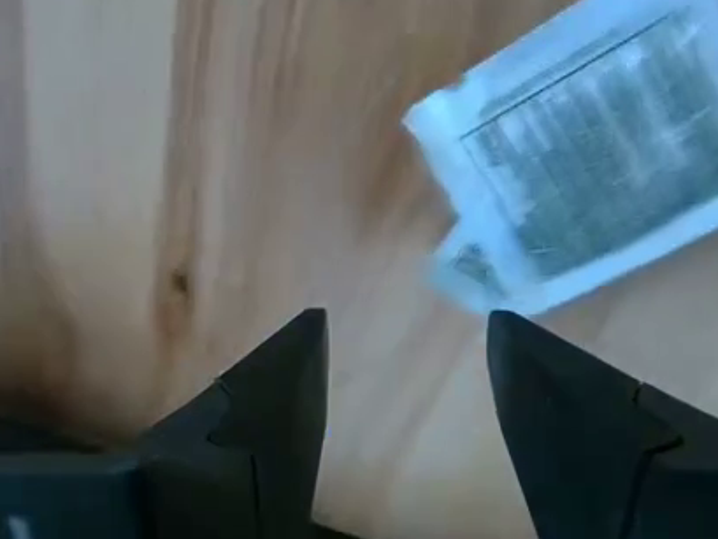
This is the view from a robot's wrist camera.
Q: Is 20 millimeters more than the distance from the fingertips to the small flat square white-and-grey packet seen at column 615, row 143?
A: no
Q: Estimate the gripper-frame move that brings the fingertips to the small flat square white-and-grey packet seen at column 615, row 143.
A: right by 35 millimeters / up by 37 millimeters / forward by 6 millimeters
